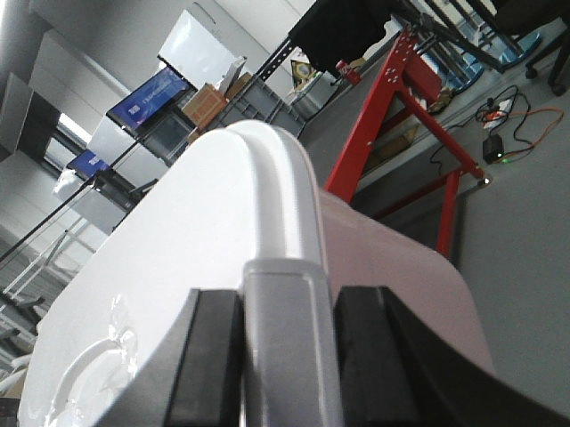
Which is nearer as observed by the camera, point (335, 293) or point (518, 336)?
point (335, 293)

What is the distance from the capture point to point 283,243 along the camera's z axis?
11.8 centimetres

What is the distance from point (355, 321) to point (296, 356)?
1.5 cm

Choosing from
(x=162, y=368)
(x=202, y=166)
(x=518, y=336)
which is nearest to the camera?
(x=162, y=368)

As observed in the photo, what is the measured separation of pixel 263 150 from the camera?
0.154 meters

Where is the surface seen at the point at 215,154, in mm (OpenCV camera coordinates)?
(-28, -18, 177)

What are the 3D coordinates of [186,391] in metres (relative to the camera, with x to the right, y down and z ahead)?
(-0.016, 0.032, 0.074)

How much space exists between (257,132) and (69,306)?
0.619 feet

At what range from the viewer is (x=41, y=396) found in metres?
0.249

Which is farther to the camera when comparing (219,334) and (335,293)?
(335,293)

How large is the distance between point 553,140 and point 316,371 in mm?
2106

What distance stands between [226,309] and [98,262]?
0.191m

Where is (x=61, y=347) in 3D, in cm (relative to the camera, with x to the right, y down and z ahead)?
(-12.8, 8.5, 25.4)

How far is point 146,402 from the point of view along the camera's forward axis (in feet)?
0.235

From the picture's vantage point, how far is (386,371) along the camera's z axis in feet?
0.259

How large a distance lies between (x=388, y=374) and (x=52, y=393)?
223 mm

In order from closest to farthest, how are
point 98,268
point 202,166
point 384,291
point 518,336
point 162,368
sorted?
1. point 162,368
2. point 384,291
3. point 202,166
4. point 98,268
5. point 518,336

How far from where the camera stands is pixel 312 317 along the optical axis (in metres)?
0.096

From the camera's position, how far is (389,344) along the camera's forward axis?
8.7cm

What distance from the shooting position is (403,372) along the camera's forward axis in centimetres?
7.9

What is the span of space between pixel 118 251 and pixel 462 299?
8.83 inches

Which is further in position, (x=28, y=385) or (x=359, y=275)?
(x=28, y=385)

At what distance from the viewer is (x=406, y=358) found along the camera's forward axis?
0.273 ft
